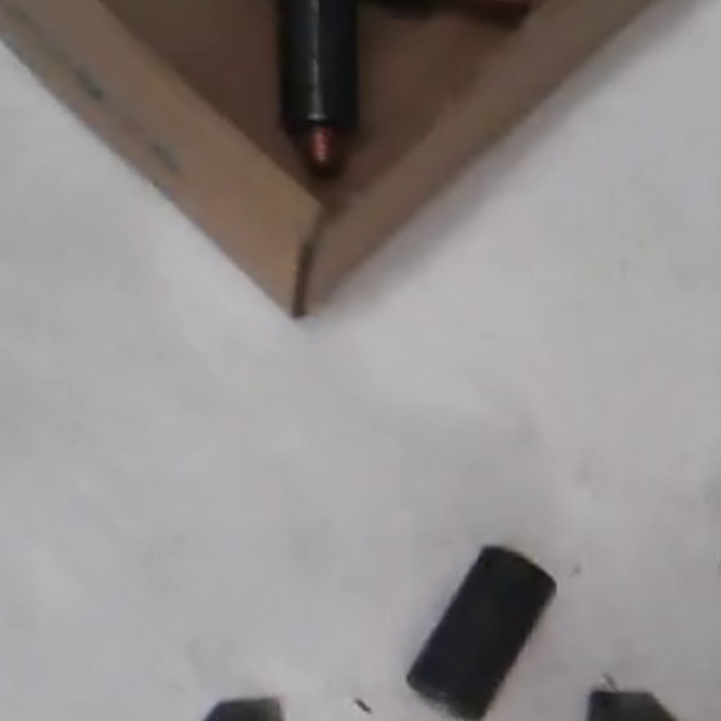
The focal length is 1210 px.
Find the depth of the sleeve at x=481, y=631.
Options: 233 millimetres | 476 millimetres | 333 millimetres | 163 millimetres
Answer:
233 millimetres
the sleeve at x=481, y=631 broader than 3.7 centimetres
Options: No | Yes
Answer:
No
